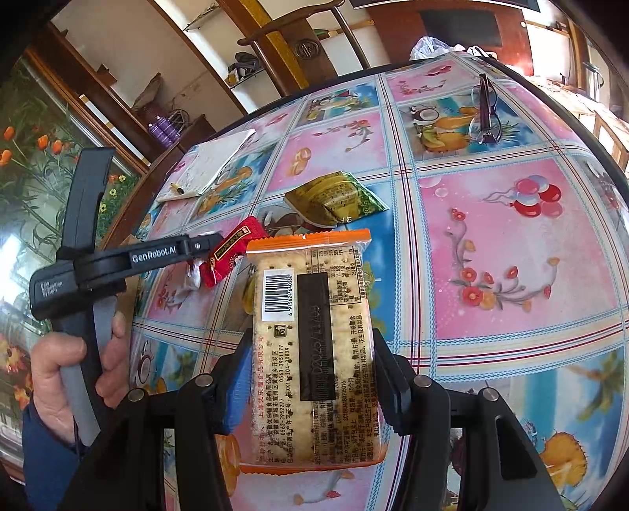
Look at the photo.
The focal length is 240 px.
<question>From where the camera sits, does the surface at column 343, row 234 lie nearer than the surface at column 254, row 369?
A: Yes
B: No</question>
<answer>B</answer>
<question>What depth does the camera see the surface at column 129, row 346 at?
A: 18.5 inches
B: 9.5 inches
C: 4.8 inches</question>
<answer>B</answer>
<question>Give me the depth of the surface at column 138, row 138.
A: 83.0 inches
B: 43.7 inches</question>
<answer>B</answer>
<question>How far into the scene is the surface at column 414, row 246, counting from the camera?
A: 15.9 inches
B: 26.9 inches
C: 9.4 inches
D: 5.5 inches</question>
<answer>D</answer>
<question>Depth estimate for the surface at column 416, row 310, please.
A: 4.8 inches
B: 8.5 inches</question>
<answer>A</answer>
